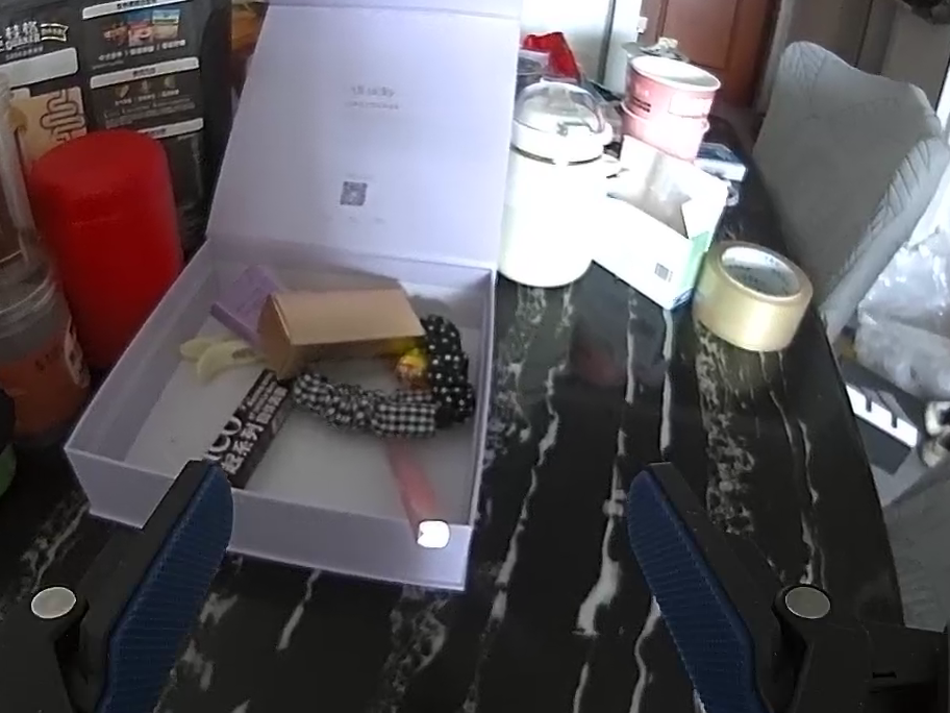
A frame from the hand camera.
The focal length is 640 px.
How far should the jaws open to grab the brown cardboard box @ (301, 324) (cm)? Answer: 4.5
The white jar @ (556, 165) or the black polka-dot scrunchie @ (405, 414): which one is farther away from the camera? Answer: white jar
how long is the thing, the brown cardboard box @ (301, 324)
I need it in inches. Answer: 4.2
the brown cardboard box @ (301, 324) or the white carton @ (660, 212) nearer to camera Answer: brown cardboard box
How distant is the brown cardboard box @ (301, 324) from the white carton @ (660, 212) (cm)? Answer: 33.0
